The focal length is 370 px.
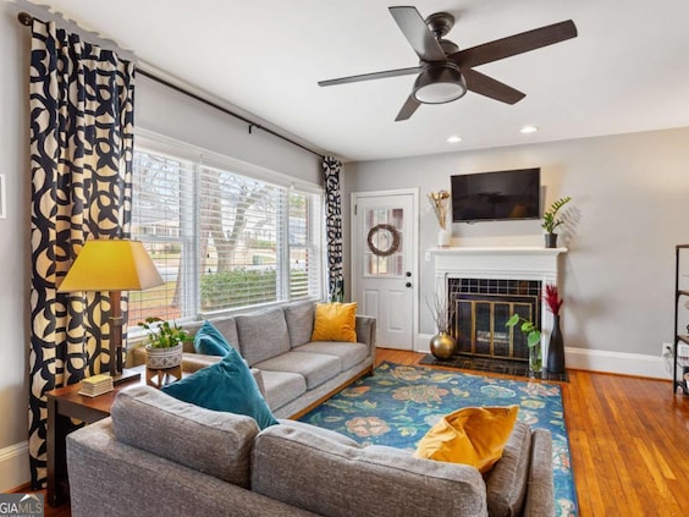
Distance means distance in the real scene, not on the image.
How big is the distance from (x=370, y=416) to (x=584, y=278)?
9.28 feet

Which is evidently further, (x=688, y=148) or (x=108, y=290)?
(x=688, y=148)

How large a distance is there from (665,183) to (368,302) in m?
3.54

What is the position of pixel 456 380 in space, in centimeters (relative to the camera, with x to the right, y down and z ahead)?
(112, 122, 370)

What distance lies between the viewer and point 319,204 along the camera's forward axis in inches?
188

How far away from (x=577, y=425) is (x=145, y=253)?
319 cm

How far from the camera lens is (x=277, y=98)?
10.2ft

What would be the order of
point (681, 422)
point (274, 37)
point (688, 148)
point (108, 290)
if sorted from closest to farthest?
1. point (108, 290)
2. point (274, 37)
3. point (681, 422)
4. point (688, 148)

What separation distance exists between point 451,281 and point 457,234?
60 centimetres

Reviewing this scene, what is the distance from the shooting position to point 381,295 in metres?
5.08

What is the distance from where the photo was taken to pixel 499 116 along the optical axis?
3395 millimetres

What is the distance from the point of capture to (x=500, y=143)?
422cm

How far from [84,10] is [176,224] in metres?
1.39

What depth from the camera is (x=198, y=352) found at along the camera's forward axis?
7.96 ft

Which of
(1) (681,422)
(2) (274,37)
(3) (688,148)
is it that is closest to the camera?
(2) (274,37)

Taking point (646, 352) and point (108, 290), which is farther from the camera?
point (646, 352)

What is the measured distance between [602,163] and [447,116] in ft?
6.21

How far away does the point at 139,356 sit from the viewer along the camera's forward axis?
2486 mm

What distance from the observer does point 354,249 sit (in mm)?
5193

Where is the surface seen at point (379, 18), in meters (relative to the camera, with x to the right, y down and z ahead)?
(0.19, -1.30, 2.03)

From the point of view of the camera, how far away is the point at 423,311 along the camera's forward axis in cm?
481

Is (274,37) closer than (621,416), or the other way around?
(274,37)

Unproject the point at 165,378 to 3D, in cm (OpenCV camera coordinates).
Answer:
(-98, 66, 209)
